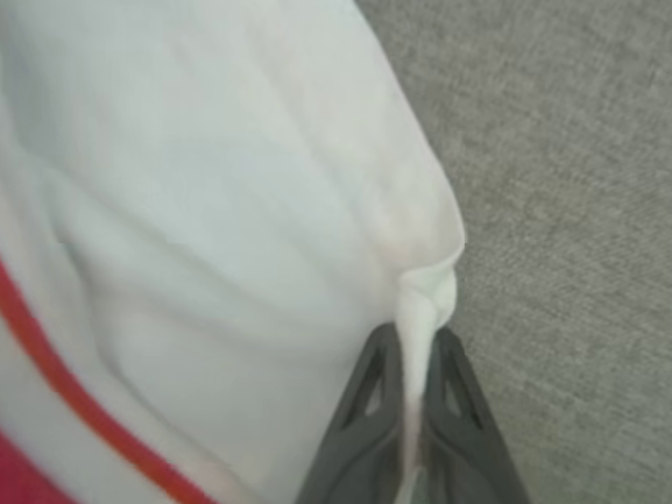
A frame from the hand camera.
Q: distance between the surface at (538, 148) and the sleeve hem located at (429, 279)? Roughly 2.9 centimeters.
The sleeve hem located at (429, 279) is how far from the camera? The sleeve hem located at (429, 279) sits about 9.2 centimeters away.
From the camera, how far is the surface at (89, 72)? Around 9.5 centimeters.
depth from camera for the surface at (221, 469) 9.2 centimeters or so.
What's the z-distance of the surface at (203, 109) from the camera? About 9.5 centimeters from the camera.
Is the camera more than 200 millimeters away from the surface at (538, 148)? no
